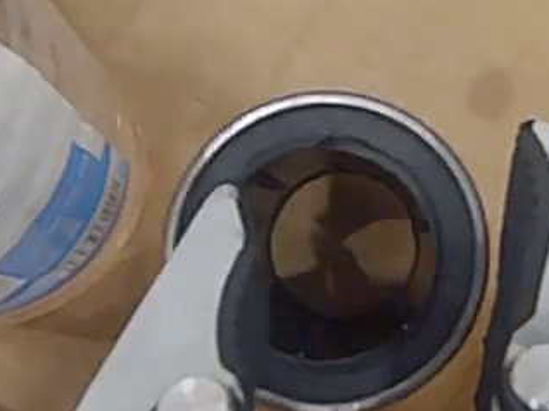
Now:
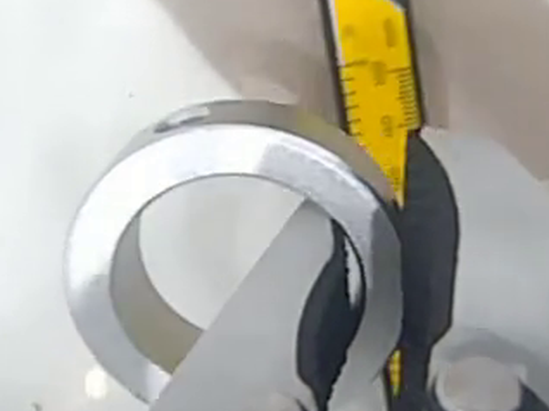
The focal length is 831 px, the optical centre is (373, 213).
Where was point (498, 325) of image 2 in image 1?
moved
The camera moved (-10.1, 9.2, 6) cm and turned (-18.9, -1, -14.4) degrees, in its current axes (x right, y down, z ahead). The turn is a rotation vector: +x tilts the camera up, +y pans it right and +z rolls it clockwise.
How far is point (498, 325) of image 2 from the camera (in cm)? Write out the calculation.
In image 1: it moved, so can't triangulate
Depth by eye ≈ 9.7 cm
